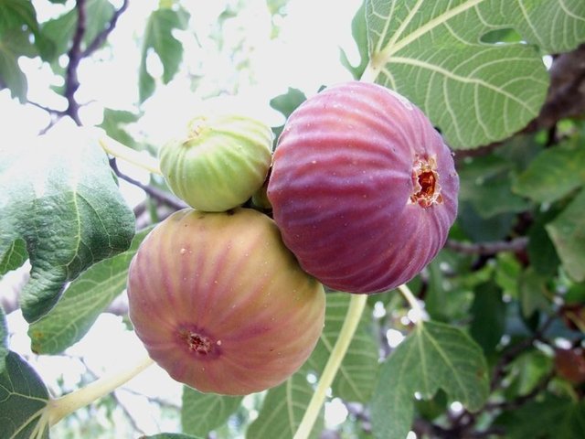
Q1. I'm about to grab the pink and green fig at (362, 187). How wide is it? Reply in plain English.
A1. I'd say 4.8 cm.

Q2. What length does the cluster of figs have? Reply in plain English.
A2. Maybe 8.5 cm.

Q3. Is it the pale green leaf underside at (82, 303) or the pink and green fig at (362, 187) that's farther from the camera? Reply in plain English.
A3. My answer is the pale green leaf underside.

